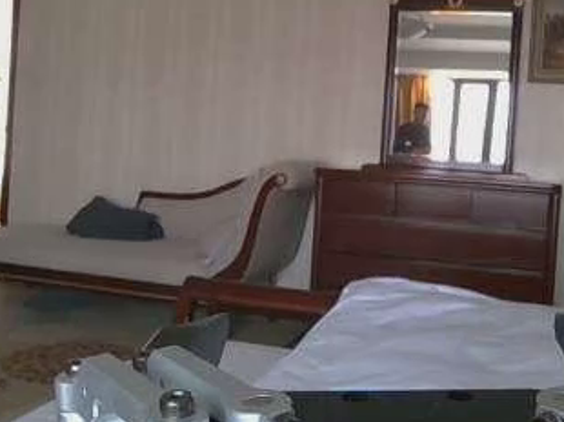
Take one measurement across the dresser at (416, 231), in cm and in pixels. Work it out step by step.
True size ≈ 110.8 cm
Endpoints: (315, 225), (555, 240)
Apparent size = √((555 − 315)² + (240 − 225)²) = 240 px
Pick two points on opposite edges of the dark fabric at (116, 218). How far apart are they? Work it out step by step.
True size ≈ 45.1 cm
Endpoints: (74, 215), (159, 222)
Apparent size = √((159 − 74)² + (222 − 215)²) = 85 px
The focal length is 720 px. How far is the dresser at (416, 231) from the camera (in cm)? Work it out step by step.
Distance from the camera = focal length × true size ÷ apparent size = 720 × 110.8 ÷ 240 = 332.4 cm
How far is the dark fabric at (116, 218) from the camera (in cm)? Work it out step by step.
Distance from the camera = focal length × true size ÷ apparent size = 720 × 45.1 ÷ 85 = 382.0 cm
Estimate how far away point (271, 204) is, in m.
3.286
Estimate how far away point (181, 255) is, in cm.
353.2
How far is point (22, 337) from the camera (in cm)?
323.2
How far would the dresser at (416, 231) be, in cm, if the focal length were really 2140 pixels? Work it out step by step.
Distance from the camera = focal length × true size ÷ apparent size = 2140 × 110.8 ÷ 240 = 988.0 cm
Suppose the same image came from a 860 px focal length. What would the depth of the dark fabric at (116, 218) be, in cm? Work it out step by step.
Distance from the camera = focal length × true size ÷ apparent size = 860 × 45.1 ÷ 85 = 456.3 cm
